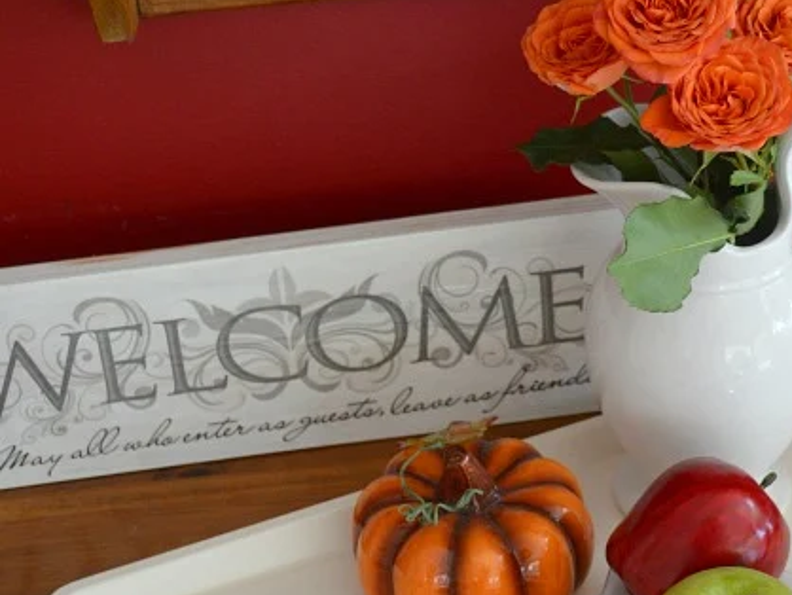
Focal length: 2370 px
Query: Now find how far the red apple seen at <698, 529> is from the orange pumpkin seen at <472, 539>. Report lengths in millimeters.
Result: Best guess: 98 millimeters.
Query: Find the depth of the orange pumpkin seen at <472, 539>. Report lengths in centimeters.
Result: The orange pumpkin seen at <472, 539> sits about 102.2 centimeters away.
